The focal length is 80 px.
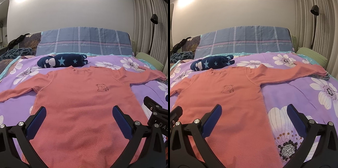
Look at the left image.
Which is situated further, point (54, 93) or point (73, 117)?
point (54, 93)

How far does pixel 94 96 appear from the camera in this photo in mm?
280

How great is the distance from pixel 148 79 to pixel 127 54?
873 mm

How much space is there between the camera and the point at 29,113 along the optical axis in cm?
19.7

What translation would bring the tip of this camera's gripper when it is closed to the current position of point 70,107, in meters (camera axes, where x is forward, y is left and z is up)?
(0.104, 0.034, -0.038)

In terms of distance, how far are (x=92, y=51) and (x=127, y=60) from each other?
0.481m

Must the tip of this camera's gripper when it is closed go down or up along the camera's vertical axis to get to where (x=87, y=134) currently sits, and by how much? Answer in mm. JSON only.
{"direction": "down", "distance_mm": 87}

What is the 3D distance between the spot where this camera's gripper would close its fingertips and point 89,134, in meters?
0.096

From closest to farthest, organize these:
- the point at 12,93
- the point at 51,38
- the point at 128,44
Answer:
the point at 12,93, the point at 51,38, the point at 128,44

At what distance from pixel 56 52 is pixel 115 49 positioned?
2.744ft

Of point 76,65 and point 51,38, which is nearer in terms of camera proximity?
point 76,65

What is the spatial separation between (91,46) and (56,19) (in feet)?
2.595

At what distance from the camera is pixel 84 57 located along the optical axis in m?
0.559

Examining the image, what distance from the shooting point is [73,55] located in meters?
0.475

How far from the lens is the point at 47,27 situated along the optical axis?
995mm

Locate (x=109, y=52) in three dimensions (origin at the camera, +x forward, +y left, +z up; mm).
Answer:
(1044, -364, 460)

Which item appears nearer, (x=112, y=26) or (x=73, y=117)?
(x=73, y=117)

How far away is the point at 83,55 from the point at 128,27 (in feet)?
4.637

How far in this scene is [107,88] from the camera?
32.3 centimetres

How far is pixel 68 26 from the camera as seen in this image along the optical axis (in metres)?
1.050

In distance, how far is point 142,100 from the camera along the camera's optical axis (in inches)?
9.93

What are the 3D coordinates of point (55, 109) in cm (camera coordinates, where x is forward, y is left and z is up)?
(22.5, 8.6, -7.8)

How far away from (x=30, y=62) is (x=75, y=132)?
0.712 meters

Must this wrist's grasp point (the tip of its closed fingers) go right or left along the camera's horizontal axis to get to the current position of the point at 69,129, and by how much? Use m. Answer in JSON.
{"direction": "left", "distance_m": 0.028}

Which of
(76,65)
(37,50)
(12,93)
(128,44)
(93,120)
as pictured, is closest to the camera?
(93,120)

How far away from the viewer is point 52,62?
50.9 cm

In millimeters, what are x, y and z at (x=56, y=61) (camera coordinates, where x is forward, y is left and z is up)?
(498, 186, 155)
